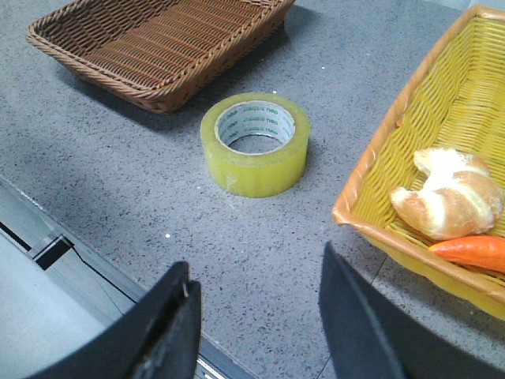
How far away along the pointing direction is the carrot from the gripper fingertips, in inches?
approx. 6.6 inches

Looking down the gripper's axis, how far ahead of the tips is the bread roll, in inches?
approx. 7.5 inches

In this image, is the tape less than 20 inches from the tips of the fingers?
yes

